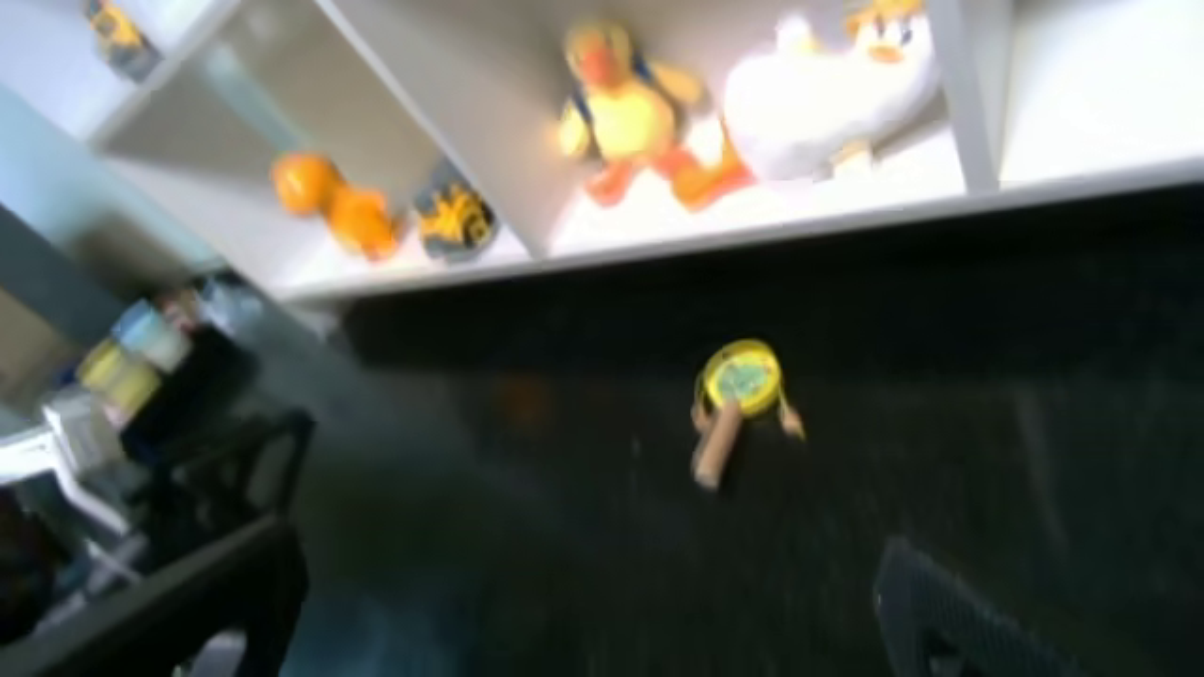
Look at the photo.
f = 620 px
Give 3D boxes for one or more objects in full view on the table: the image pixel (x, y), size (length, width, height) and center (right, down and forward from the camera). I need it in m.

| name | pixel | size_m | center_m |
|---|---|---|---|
| yellow rattle drum | [744, 378] | [0.110, 0.064, 0.019] | [0.089, 0.043, 0.400] |

